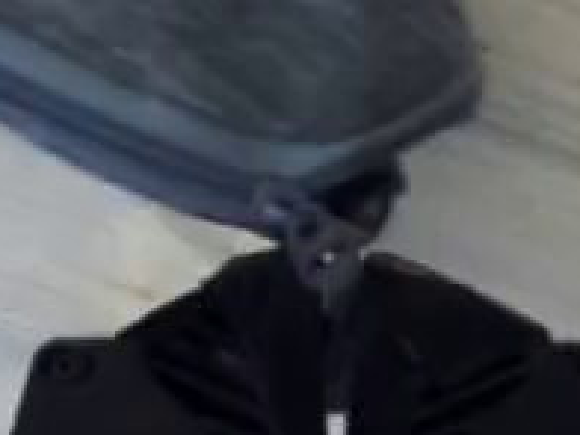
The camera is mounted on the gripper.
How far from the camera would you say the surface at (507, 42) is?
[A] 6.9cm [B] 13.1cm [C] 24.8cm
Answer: [C]
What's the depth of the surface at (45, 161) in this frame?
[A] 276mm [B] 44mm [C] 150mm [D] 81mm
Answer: [A]
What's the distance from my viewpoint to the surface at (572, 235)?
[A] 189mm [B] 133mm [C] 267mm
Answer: [C]
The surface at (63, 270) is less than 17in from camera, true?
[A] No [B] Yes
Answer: [B]
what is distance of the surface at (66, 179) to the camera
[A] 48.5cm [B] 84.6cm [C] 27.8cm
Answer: [C]
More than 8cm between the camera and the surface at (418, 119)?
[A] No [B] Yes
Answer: [B]
